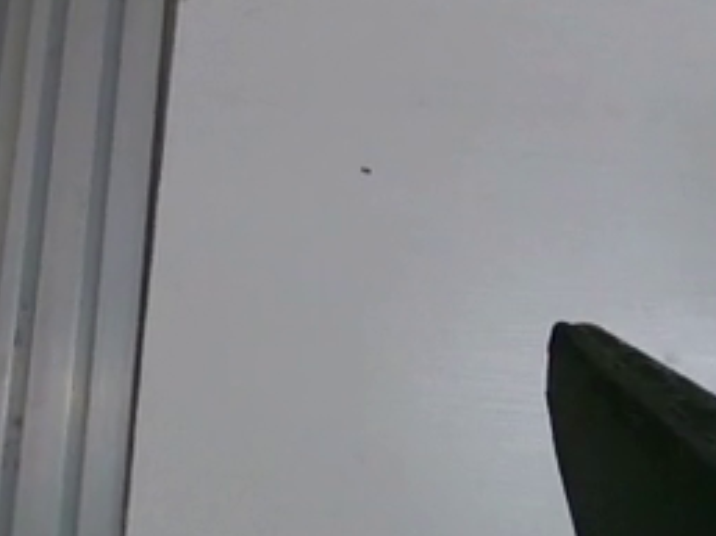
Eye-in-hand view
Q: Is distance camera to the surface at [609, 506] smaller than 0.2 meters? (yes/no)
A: yes
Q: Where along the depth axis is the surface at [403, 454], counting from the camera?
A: 499 millimeters
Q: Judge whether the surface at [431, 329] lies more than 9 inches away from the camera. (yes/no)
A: yes
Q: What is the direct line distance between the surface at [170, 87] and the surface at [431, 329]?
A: 174 millimeters
